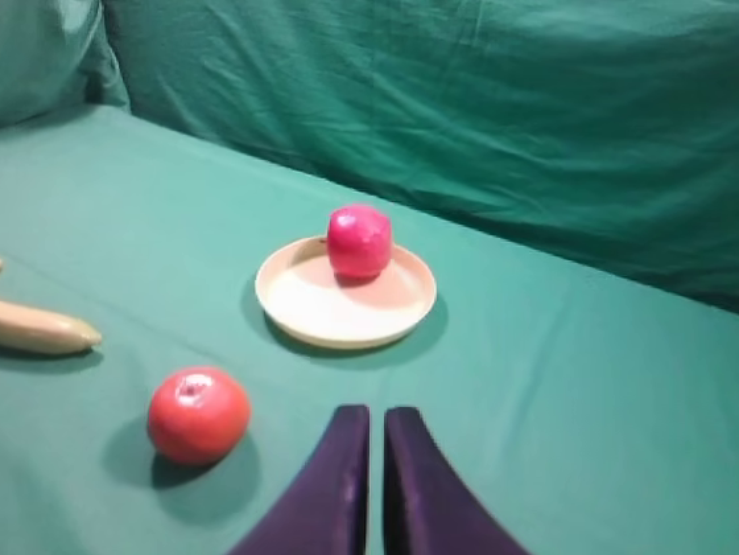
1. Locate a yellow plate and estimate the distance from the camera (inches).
x=335, y=316, 25.4 inches
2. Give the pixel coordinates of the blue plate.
Not in the image.
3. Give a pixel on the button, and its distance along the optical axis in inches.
Can't see any button.
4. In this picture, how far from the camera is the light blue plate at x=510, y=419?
Not in the image.
